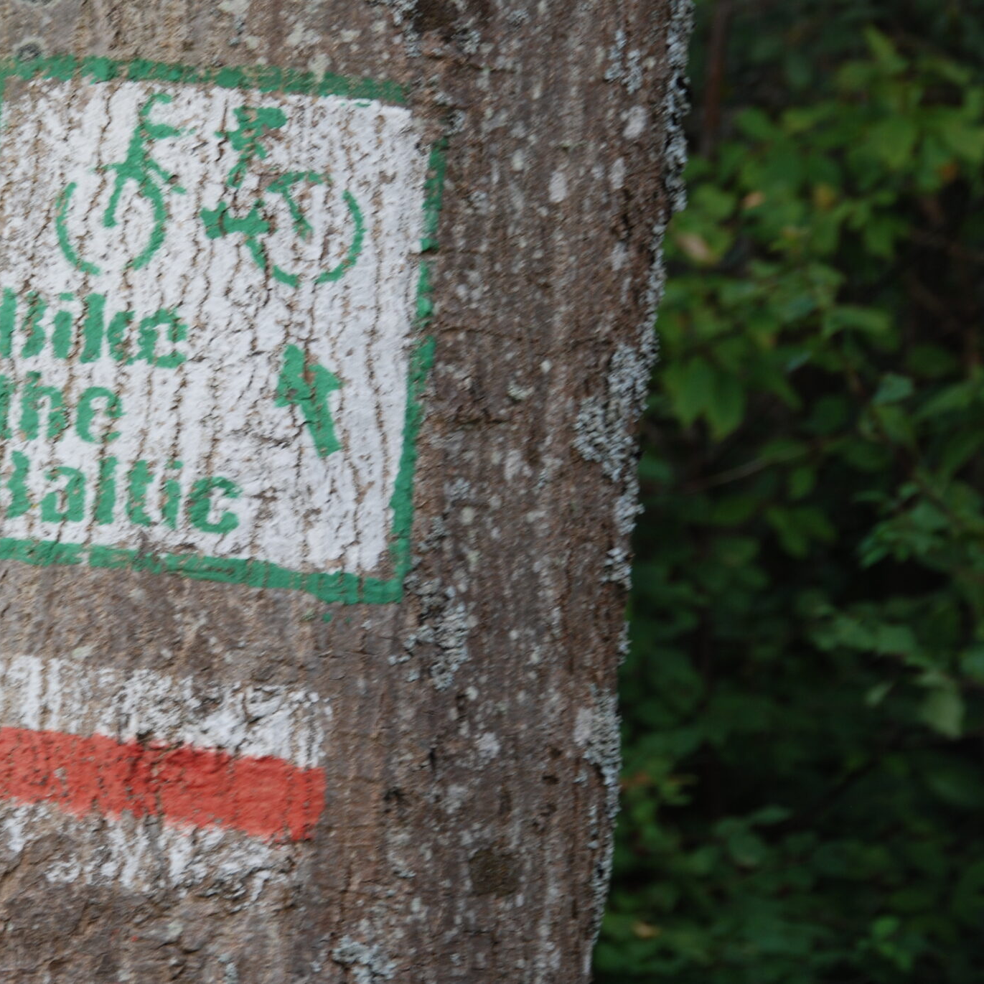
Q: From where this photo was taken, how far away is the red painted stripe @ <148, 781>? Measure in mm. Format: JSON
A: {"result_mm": 738}
